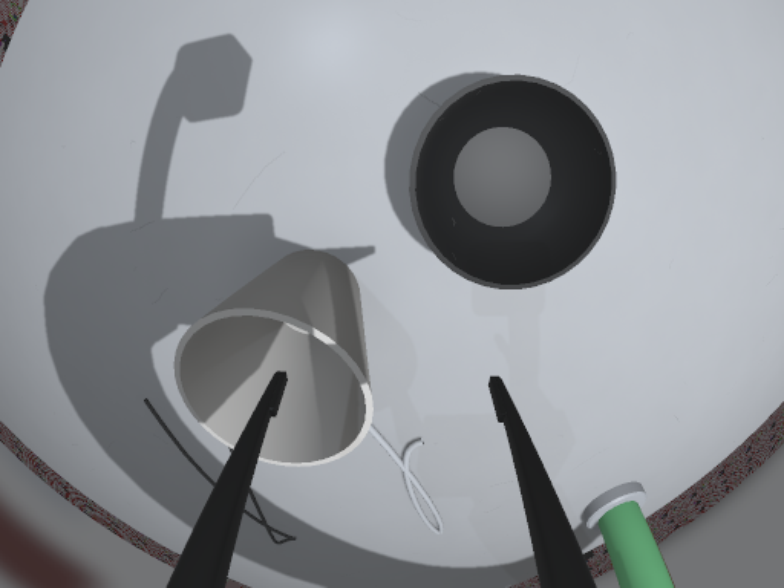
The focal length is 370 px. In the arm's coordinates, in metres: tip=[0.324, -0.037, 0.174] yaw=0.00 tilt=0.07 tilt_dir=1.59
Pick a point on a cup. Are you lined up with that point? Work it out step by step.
Cup: at (265, 346)
Spot straight below the gripper: (391, 248)
Gap right in the image ≈ -0.077 m
Gap up in the image ≈ -0.054 m
Image right, in the arm's axes = (cos(yaw), sin(yaw)) = (cos(0.00), sin(0.00)) = (1.000, 0.000)
Image up, in the arm's axes = (-sin(yaw), cos(yaw)) = (0.000, 1.000)
Move = gap right × image right + gap up × image up = -0.077 × (1.000, 0.000) + (-0.054) × (0.000, 1.000) = (-0.077, -0.054) m
Goal = tip + move = (0.324, -0.037) + (-0.077, -0.054) = (0.247, -0.091) m
Length of the move = √((-0.077)² + (-0.054)²) = 0.094 m
Lined up (within 0.02 m)? 0.094 ≥ 0.02, so no
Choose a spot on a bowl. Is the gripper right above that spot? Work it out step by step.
Bowl: at (512, 181)
Spot straight below the gripper: (391, 248)
Gap right in the image ≈ 0.070 m
Gap up in the image ≈ 0.046 m
Image right, in the arm's axes = (cos(yaw), sin(yaw)) = (cos(0.00), sin(0.00)) = (1.000, 0.000)
Image up, in the arm's axes = (-sin(yaw), cos(yaw)) = (0.000, 1.000)
Move = gap right × image right + gap up × image up = 0.070 × (1.000, 0.000) + 0.046 × (0.000, 1.000) = (0.070, 0.046) m
Goal = tip + move = (0.324, -0.037) + (0.070, 0.046) = (0.394, 0.009) m
Length of the move = √(0.070² + 0.046²) = 0.084 m
Lined up (within 0.02 m)? 0.084 ≥ 0.02, so no
